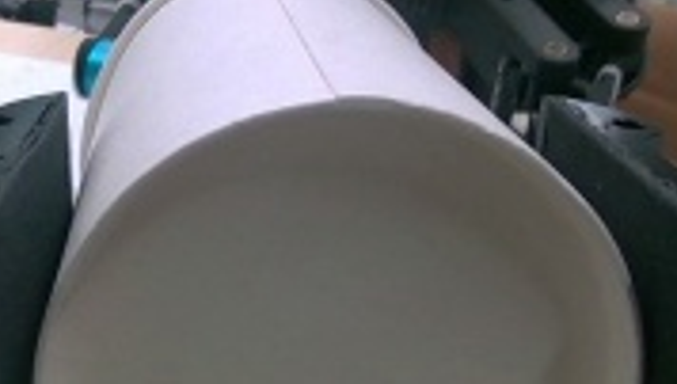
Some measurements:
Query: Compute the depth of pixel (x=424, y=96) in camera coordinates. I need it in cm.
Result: 7.6cm
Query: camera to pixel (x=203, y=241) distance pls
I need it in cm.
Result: 7.5cm
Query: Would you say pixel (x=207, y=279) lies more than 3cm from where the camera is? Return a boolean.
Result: true
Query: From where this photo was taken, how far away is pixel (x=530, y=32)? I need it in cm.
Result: 18.9cm
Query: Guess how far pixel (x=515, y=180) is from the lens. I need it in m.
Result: 0.076m
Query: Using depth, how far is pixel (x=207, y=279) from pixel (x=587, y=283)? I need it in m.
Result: 0.035m
